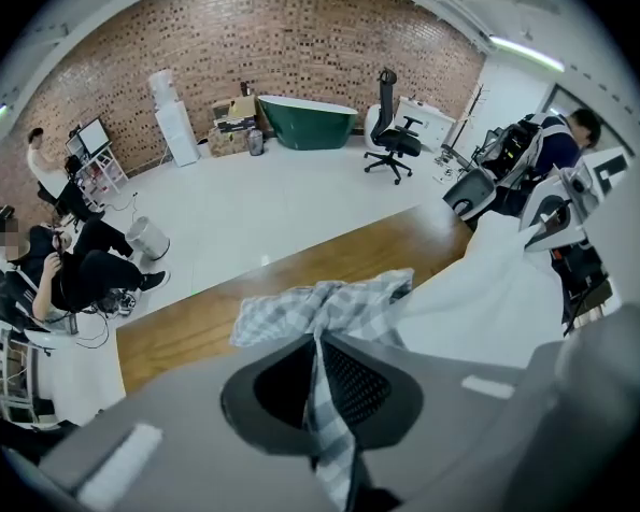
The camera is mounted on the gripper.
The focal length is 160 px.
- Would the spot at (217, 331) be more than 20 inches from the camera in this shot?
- No
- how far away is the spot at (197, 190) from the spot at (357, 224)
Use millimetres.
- Approximately 1716 millimetres
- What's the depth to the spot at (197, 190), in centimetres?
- Approximately 145.4 centimetres
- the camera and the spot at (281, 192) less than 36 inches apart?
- No
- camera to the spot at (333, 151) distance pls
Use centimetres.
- Approximately 201.5 centimetres
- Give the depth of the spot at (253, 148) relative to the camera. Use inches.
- Approximately 69.3 inches
